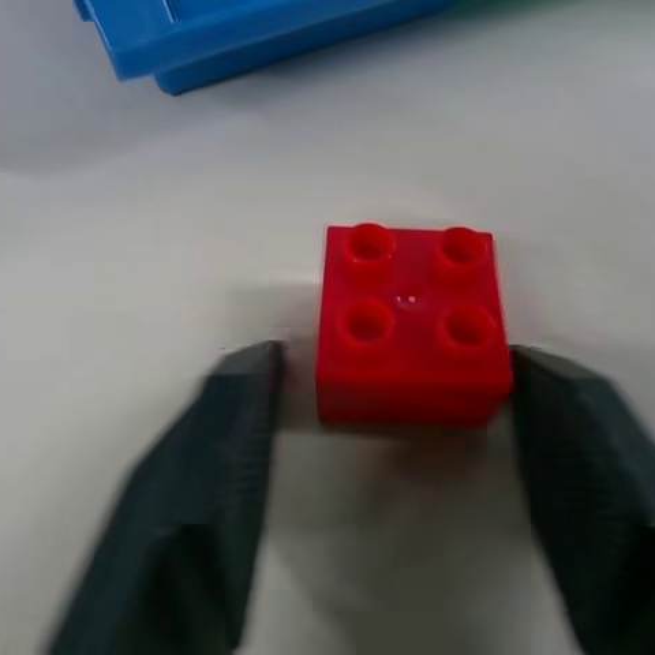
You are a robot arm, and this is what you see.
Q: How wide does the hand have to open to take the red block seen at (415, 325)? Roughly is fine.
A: About 3 centimetres
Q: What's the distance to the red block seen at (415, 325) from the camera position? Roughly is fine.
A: About 9 centimetres
